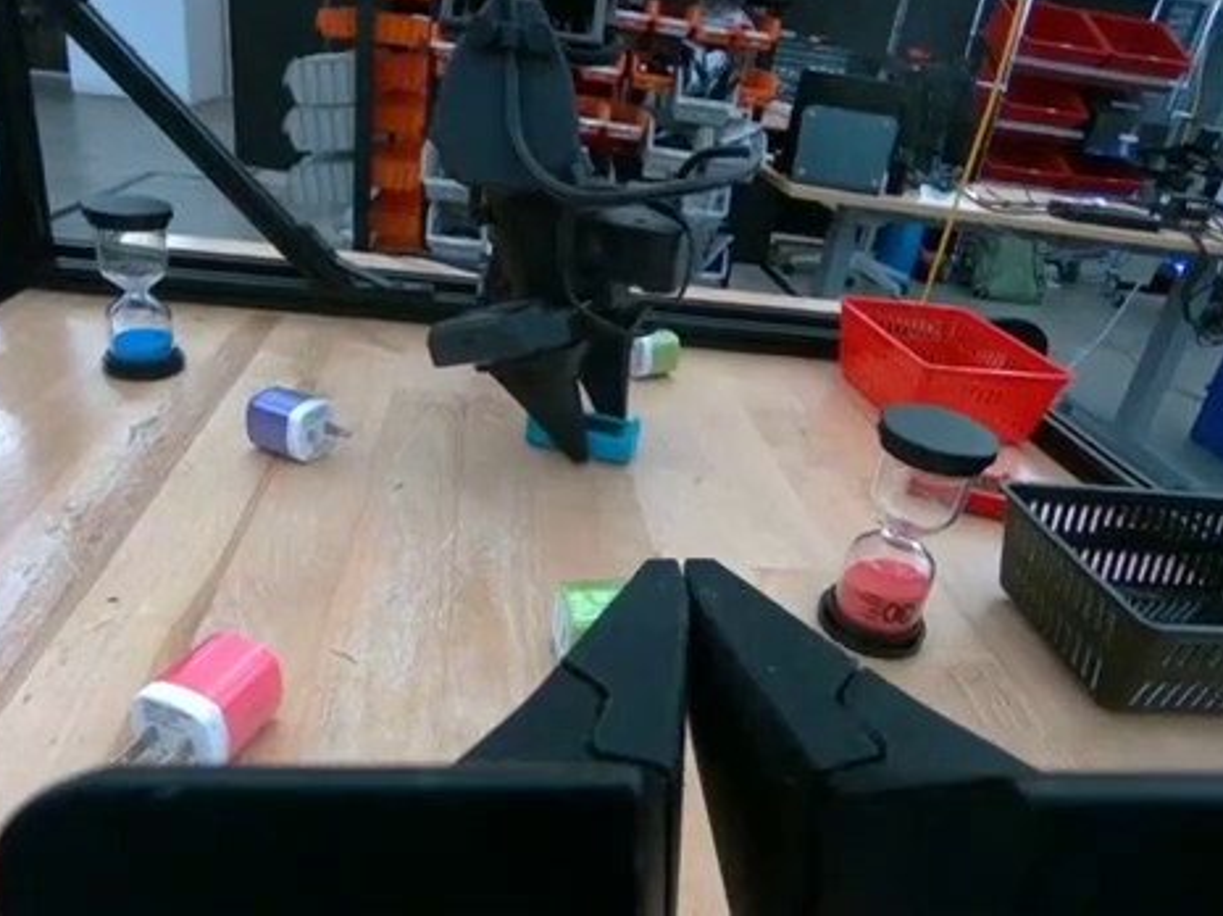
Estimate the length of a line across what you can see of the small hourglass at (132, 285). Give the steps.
True span: about 10.4 cm
Endpoints: (126, 196), (139, 380)
Apparent span = sqrt((139 - 126)^2 + (380 - 196)^2) = 184 px
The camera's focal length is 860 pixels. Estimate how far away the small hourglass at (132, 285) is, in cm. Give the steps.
Distance from the camera = focal length * true span / apparent span = 860 * 10.4 / 184 = 48.6 cm
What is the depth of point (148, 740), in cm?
25.8
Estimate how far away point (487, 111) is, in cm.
36.4
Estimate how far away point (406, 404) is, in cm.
52.0
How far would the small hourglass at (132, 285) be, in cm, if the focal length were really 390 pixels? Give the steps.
Distance from the camera = focal length * true span / apparent span = 390 * 10.4 / 184 = 22.0 cm
